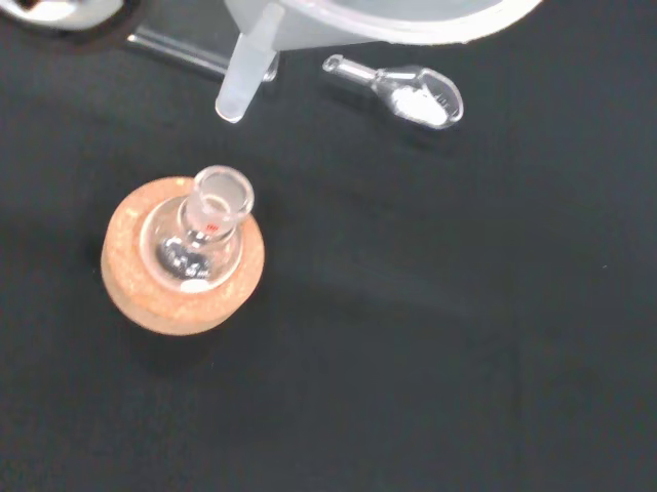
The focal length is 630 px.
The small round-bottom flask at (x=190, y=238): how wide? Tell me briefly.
The small round-bottom flask at (x=190, y=238) is roughly 0.046 meters across.
